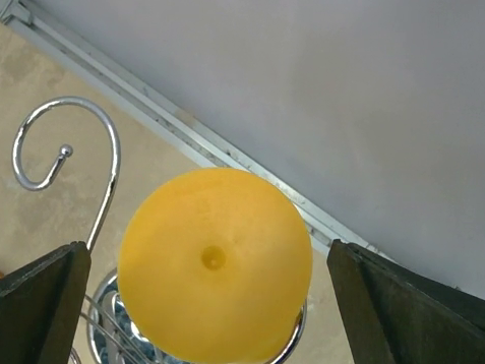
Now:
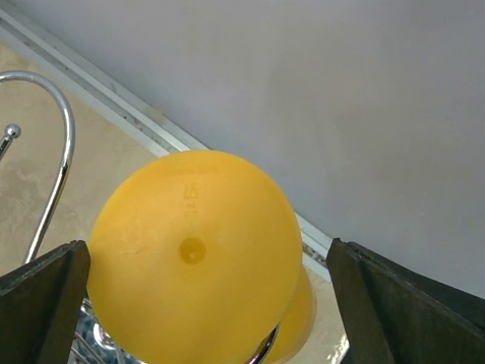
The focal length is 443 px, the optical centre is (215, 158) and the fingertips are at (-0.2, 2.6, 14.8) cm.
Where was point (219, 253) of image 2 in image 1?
[237, 261]
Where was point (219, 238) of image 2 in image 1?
[238, 247]
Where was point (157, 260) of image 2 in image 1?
[181, 266]
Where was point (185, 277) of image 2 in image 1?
[207, 281]
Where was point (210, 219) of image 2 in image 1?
[231, 229]
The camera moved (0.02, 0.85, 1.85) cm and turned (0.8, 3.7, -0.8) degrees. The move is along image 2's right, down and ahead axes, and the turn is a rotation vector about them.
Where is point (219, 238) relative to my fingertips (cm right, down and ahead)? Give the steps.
Match in image 1: (238, 247)
Lens distortion: too large to triangulate
Depth ≈ 13.1 cm
Right of the camera = (x − centre x) × depth ÷ focal length = (219 − 215) × 13.1 ÷ 443 = 0.1 cm
Down from the camera = (y − centre y) × depth ÷ focal length = (238 − 158) × 13.1 ÷ 443 = 2.4 cm
From the fingertips = (right, down, depth) − fingertips = (0.1, 2.4, 13.1) − (-0.2, 2.6, 14.8) = (0.3, -0.2, -1.7) cm
Between the fingers? maybe
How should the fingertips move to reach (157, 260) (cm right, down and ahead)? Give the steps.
Match in image 1: (181, 266)
Lens distortion: small
Corrected for the turn = (181, 266) rotated by (-0.8, -3.7, 0.8) degrees = (150, 273)
Disparity in y = 273 − 260 = 13 px
Pixels from centre = 273 − 158 = 115 px
Depth = (focal length × move down − pixels from centre × move ahead) ÷ disparity = (443 × 0.85 − 115 × 1.85) ÷ 13 = (376.55 − 212.75) ÷ 13 = 163.8 ÷ 13 = 12.6 cm
Right of the camera = (x − centre x) × depth ÷ focal length = (157 − 215) × 12.6 ÷ 443 = -1.6 cm
Down from the camera = (y − centre y) × depth ÷ focal length = (260 − 158) × 12.6 ÷ 443 = 2.9 cm
From the fingertips = (right, down, depth) − fingertips = (-1.6, 2.9, 12.6) − (-0.2, 2.6, 14.8) = (-1.4, 0.3, -2.2) cm
Between the fingers? maybe
